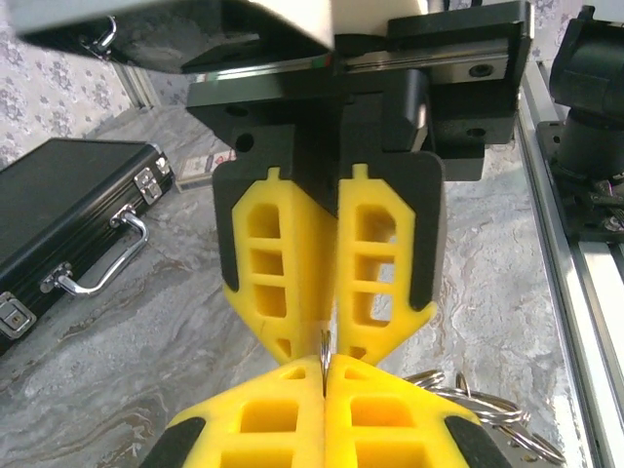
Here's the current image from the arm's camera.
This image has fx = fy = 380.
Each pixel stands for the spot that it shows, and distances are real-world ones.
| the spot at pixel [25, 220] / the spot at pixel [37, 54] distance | 41 centimeters |
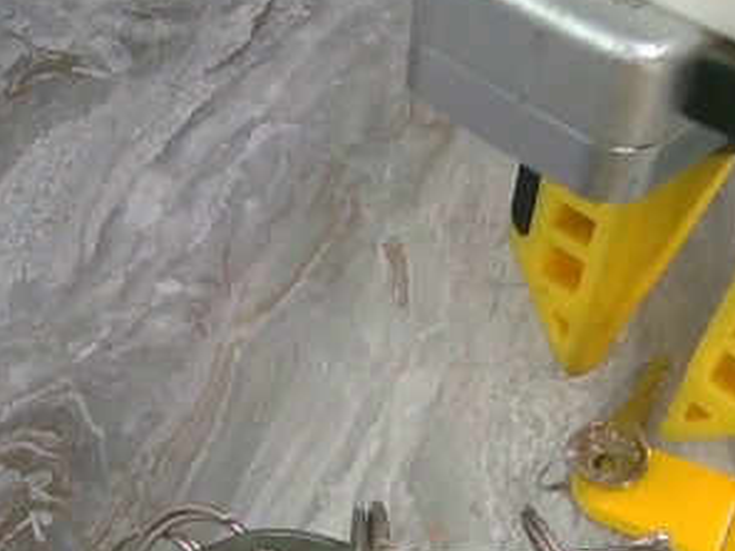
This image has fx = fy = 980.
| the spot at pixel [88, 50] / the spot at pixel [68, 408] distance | 15 centimeters |
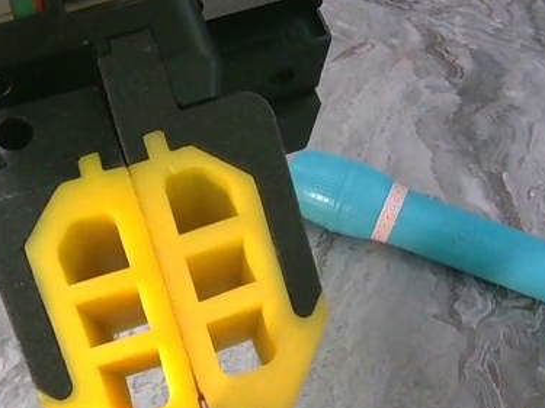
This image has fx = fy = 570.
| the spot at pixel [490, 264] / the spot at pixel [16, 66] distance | 29 centimeters |
